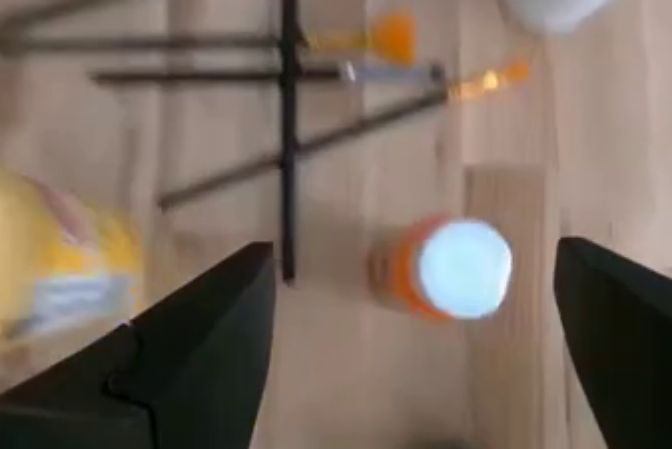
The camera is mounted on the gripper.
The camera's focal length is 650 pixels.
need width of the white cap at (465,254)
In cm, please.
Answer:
2.6
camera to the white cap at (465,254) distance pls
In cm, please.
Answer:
17.9
